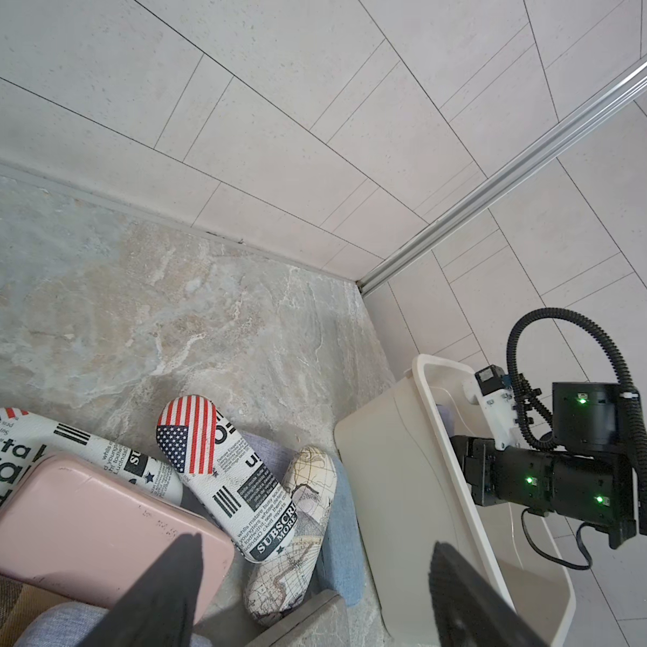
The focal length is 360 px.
Left or right: which lateral move takes the gripper away from the flag-print case at 208,448? right
Going by the photo, to move the pink case at 97,522 to where the flag-print case at 208,448 is, would you go right or left? right
would the gripper's fingertips end up short of the pink case at 97,522 after going 4 cm forward? Yes or no? yes
